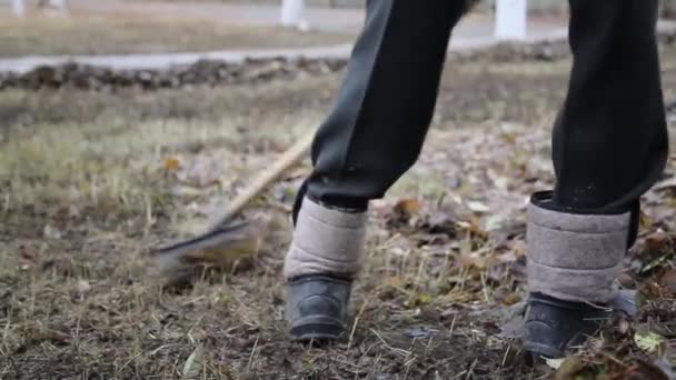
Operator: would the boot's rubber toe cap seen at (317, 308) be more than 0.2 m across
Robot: No
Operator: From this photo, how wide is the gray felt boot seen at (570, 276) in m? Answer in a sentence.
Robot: My estimate is 0.14 m.
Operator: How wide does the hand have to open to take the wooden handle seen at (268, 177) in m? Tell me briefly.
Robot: 0.03 m or so.
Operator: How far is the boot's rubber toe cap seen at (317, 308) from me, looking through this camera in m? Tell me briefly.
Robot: 2.40 m or so.
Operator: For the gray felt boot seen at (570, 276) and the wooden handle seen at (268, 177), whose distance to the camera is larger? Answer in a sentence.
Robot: I think the wooden handle.
